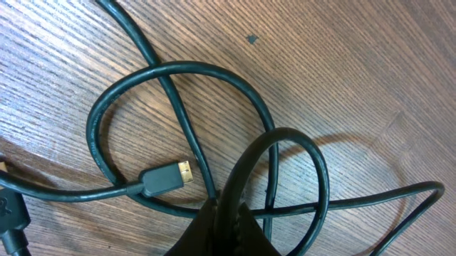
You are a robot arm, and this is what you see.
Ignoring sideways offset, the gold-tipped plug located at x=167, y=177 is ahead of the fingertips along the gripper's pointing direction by 0.030 m.
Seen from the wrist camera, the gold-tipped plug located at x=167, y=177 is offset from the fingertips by 0.032 m to the left.
